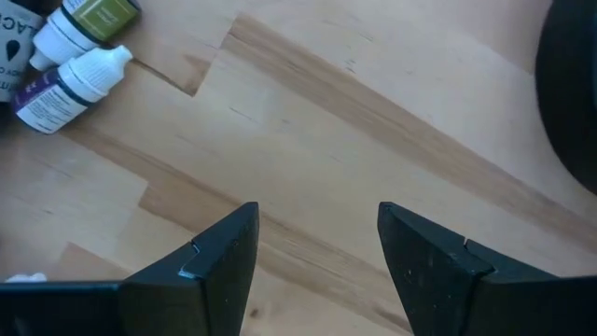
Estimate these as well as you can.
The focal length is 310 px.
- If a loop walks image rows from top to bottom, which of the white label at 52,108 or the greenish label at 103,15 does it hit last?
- The white label.
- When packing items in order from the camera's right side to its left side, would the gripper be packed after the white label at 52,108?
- No.
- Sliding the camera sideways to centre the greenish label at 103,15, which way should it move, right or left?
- Left.
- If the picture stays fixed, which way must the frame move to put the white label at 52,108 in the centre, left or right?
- Left.
